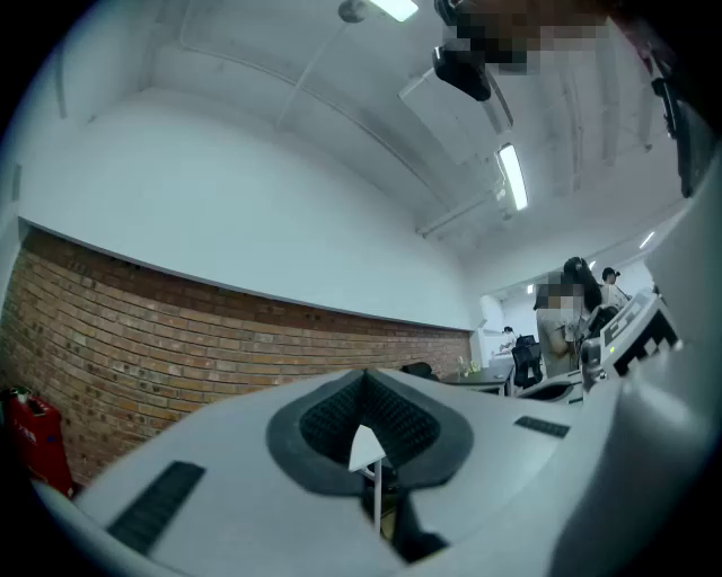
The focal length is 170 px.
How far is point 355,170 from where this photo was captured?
5.780 ft

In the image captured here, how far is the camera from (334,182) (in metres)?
1.468

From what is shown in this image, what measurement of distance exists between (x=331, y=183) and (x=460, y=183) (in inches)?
70.21

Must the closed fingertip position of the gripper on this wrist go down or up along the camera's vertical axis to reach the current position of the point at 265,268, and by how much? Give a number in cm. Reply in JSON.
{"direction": "up", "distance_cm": 15.4}

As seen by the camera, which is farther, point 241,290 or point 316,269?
point 316,269

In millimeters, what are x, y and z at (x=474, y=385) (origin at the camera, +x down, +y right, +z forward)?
(988, 1121, 1373)

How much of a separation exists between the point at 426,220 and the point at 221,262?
2.699 m

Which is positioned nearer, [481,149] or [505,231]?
[481,149]

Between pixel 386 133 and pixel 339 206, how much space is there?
1024 mm

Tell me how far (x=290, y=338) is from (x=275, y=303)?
23.2 centimetres

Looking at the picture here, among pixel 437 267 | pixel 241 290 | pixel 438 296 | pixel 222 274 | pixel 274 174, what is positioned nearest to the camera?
pixel 222 274

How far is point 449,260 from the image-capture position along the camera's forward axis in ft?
9.595

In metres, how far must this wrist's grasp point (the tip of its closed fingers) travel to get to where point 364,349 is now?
1.264

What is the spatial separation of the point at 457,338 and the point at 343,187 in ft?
8.914

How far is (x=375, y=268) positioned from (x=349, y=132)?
143.3cm

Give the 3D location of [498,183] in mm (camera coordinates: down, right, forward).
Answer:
(-1200, 1565, 1460)

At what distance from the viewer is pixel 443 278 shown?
2462 millimetres

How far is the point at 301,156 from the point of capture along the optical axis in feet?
4.217

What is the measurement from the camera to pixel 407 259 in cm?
188.3

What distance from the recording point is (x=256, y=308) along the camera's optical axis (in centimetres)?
89.1

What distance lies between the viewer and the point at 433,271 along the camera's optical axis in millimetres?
2283

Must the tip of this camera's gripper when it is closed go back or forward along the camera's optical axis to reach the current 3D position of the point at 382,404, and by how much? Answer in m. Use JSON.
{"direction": "back", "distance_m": 0.024}

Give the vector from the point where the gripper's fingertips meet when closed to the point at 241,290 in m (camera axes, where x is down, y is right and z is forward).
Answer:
(-0.038, -0.626, 0.664)

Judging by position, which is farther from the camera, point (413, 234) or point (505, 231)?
point (505, 231)

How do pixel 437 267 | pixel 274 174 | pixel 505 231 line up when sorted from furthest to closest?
pixel 505 231 > pixel 437 267 > pixel 274 174

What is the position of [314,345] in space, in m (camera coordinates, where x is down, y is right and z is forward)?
(0.379, -0.308, 1.048)

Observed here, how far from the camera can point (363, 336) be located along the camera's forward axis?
1329 millimetres
